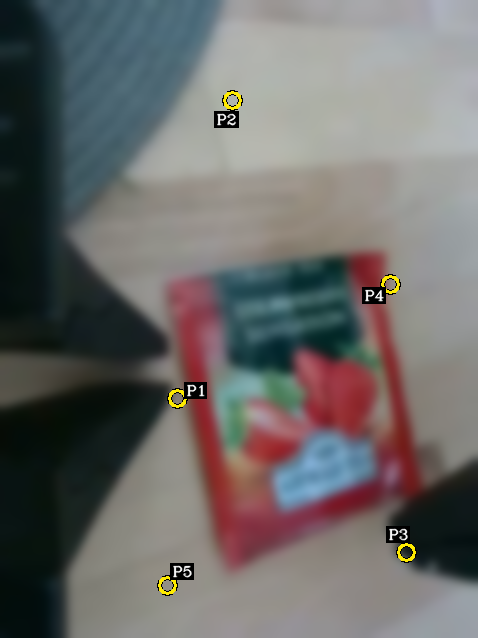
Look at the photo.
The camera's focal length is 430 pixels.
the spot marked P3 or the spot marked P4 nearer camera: spot marked P3
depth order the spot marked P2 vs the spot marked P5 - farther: spot marked P2
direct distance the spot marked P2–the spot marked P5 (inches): 5
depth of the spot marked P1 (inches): 4
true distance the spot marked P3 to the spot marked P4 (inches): 3
